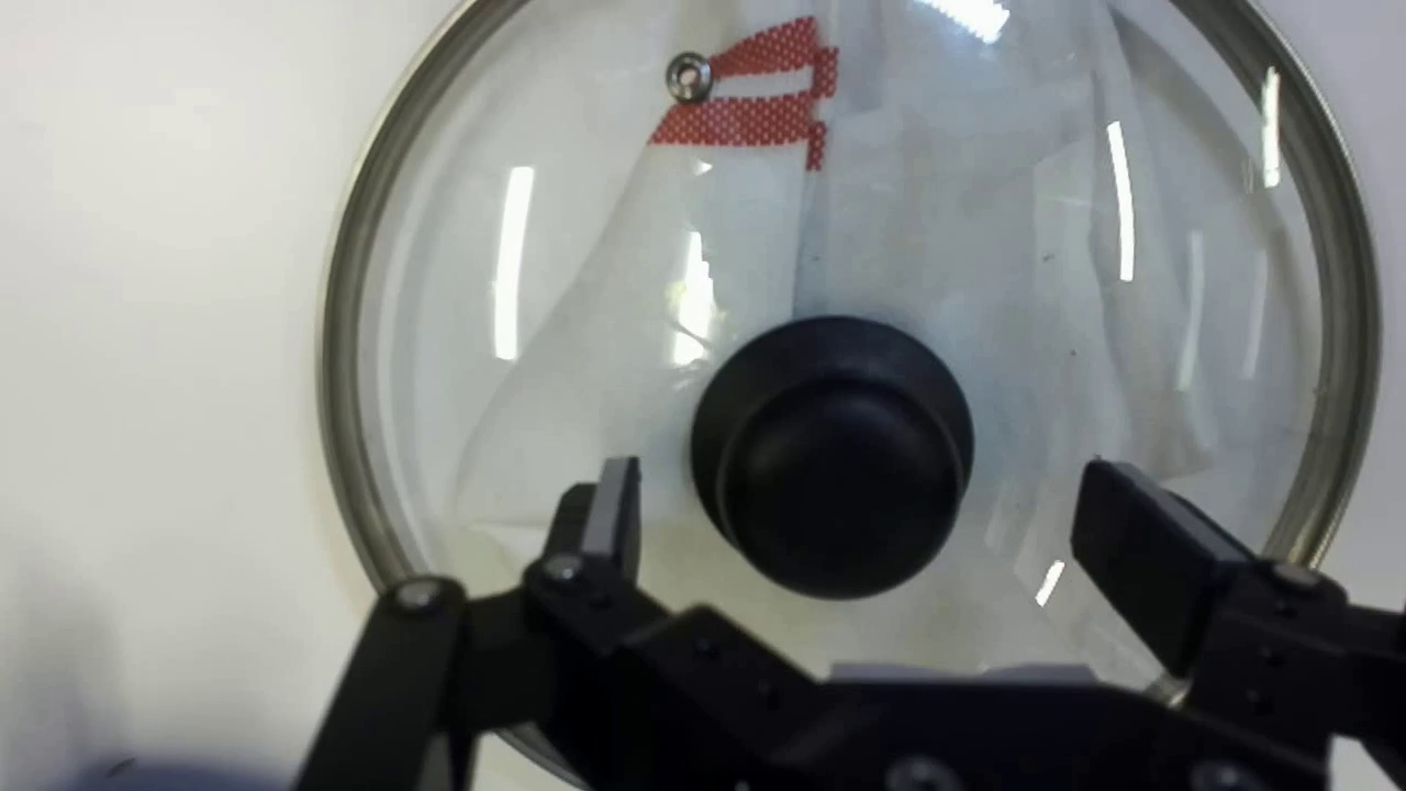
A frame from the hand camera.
Q1. Does the knob measure wider than 13cm across? Yes or no?
A1. no

Q2. If I'm looking through this camera, how far away is the knob, in cm? Tell me briefly.
A2. Roughly 17.7cm from the viewpoint.

